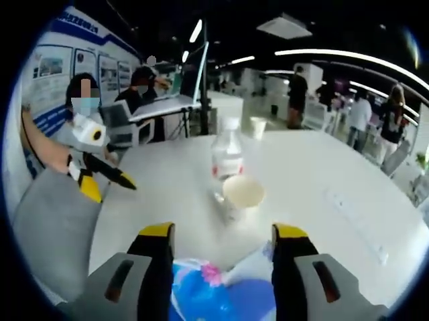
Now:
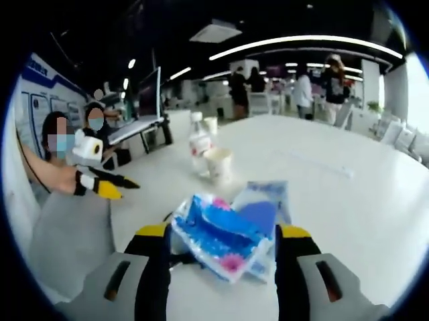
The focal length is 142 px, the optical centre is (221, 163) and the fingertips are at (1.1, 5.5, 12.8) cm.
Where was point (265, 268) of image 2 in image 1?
out of view
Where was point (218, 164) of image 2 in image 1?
[236, 209]
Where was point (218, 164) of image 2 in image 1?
[237, 209]
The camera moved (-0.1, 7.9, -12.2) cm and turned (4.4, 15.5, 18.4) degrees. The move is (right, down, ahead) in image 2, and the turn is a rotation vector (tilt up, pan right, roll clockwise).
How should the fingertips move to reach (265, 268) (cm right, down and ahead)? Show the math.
In image 1: out of view, so can't triangulate
Depth ≈ 15.3 cm
Right of the camera ≈ 6.2 cm
Down from the camera ≈ 14.9 cm
Offset = (right, down, depth) − fingertips = (6.2, 14.9, 15.3) − (1.1, 5.5, 12.8) = (5.1, 9.4, 2.5) cm
Between the fingers? no
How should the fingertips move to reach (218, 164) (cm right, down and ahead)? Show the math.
In image 1: (236, 209)
Lens distortion: small
With the camera's turn undone = (236, 209) rotated by (-4.4, -15.5, -18.4) degrees = (214, 220)
Shift in y = 220 − 164 = 56 px
Pixels from centre = 220 − 163 = 57 px
Depth = (focal length × move down − pixels from centre × move ahead) ÷ shift = (142 × 7.9 − 57 × (-12.2)) ÷ 56 = (1121.8 − (-695.4)) ÷ 56 = 1817.2 ÷ 56 = 32.5 cm
Right of the camera = (x − centre x) × depth ÷ focal length = (218 − 221) × 32.5 ÷ 142 = -0.7 cm
Down from the camera = (y − centre y) × depth ÷ focal length = (164 − 163) × 32.5 ÷ 142 = 0.2 cm
Offset = (right, down, depth) − fingertips = (-0.7, 0.2, 32.5) − (1.1, 5.5, 12.8) = (-1.8, -5.3, 19.7) cm
Between the fingers? no
